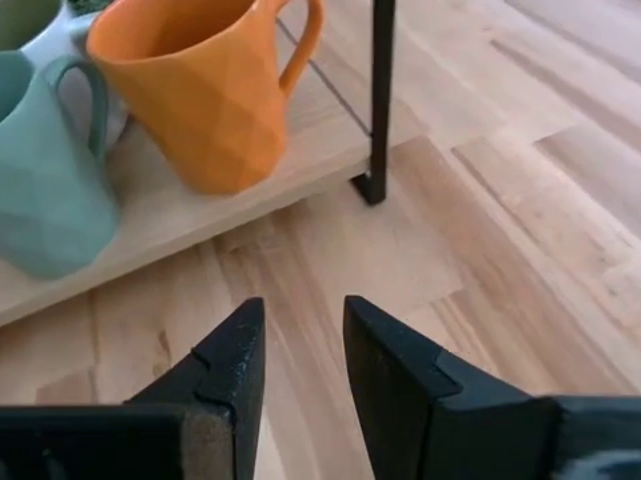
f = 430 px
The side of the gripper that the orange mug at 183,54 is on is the left.
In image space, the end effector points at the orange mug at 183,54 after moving up.
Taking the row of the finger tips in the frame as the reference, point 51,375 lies below it.
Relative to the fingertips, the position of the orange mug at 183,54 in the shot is higher.
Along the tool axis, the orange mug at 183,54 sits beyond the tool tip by 9.7 cm.
